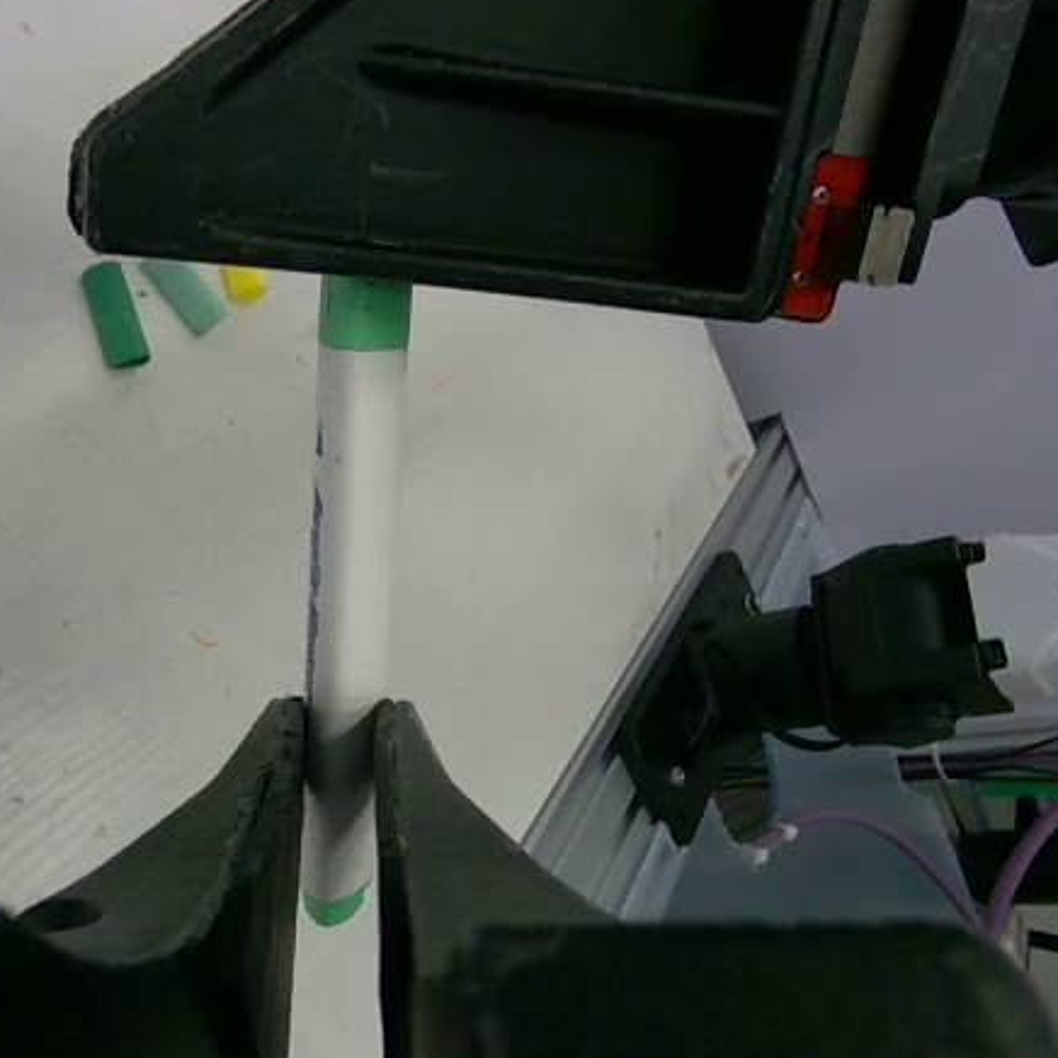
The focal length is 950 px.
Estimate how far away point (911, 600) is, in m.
0.421
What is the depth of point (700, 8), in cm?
10.8
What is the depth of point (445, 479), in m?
0.396
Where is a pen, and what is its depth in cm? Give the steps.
Pixel: (357, 522)
Edges: (310, 600), (390, 604)
Apparent span = √((390 − 310)² + (604 − 600)²) = 80 px
Physical span ≈ 1.1 cm
Depth = focal length × physical span ÷ apparent span = 950 × 1.1 ÷ 80 = 13.1 cm
